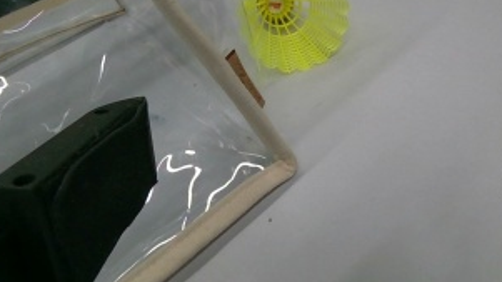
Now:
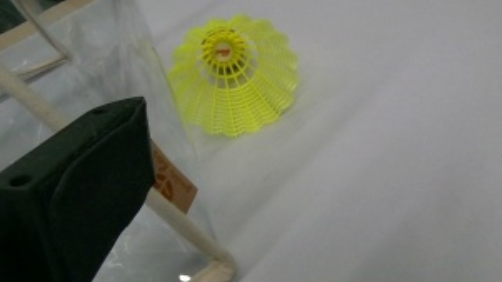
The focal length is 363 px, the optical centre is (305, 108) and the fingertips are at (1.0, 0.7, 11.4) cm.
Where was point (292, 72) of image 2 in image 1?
[342, 18]
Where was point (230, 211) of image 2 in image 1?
[287, 128]
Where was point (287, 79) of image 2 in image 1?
[337, 25]
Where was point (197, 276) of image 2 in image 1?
[267, 169]
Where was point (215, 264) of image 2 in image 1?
[280, 162]
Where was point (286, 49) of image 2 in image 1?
out of view
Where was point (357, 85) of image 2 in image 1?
[398, 36]
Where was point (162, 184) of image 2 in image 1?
[244, 78]
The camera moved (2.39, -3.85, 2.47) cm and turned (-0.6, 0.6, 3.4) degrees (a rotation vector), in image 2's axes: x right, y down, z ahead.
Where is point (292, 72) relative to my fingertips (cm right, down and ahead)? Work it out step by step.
Same point in image 1: (342, 18)
Lens distortion: small
Without the rotation = (342, 18) rotated by (0.6, -0.6, -3.4) degrees = (333, 12)
Parallax in y = 12 - 72 = -60 px
Pixels from centre = 12 - 108 = -96 px
Depth = (focal length * move down - pixels from centre * move ahead) / parallax = (363 * (-3.85) - (-96) * 2.47) / (-60) = (-1397.55 - (-237.12)) / (-60) = -1160.43 / (-60) = 19.3 cm
Right of the camera = (x - centre x) * depth / focal length = (292 - 305) * 19.3 / 363 = -0.7 cm
Down from the camera = (y - centre y) * depth / focal length = (72 - 108) * 19.3 / 363 = -1.9 cm
Offset = (right, down, depth) - fingertips = (-0.7, -1.9, 19.3) - (1.0, 0.7, 11.4) = (-1.7, -2.6, 7.9) cm
Would closing now pinch that exact spot? no
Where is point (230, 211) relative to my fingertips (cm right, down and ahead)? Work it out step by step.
Same point in image 1: (287, 128)
Lens distortion: small
Without the rotation = (287, 128) rotated by (0.6, -0.6, -3.4) degrees = (284, 125)
Parallax in y = 125 - 211 = -86 px
Pixels from centre = 125 - 108 = 17 px
Depth = (focal length * move down - pixels from centre * move ahead) / parallax = (363 * (-3.85) - 17 * 2.47) / (-86) = (-1397.55 - 41.99) / (-86) = -1439.54 / (-86) = 16.7 cm
Right of the camera = (x - centre x) * depth / focal length = (230 - 305) * 16.7 / 363 = -3.5 cm
Down from the camera = (y - centre y) * depth / focal length = (211 - 108) * 16.7 / 363 = 4.7 cm
Offset = (right, down, depth) - fingertips = (-3.5, 4.7, 16.7) - (1.0, 0.7, 11.4) = (-4.5, 4.0, 5.3) cm
Would closing now pinch that exact spot? no
